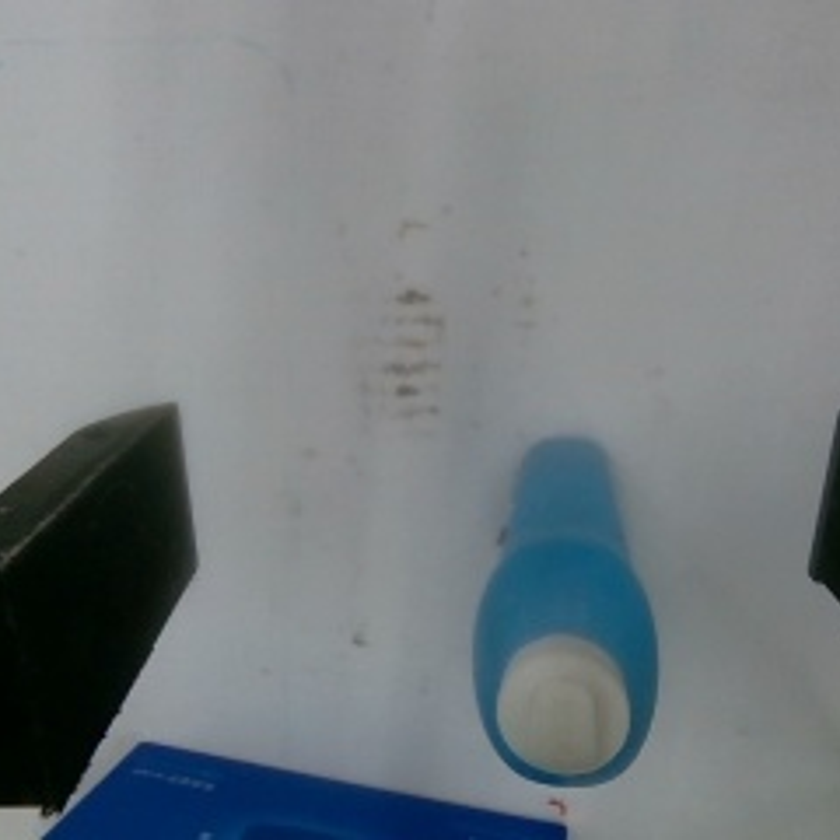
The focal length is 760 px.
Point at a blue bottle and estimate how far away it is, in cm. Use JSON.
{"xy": [565, 635], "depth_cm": 19.0}
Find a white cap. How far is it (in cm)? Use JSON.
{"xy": [565, 691], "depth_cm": 18.0}
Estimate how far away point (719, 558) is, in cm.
35.6
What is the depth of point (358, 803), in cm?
39.6
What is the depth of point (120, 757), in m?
0.436
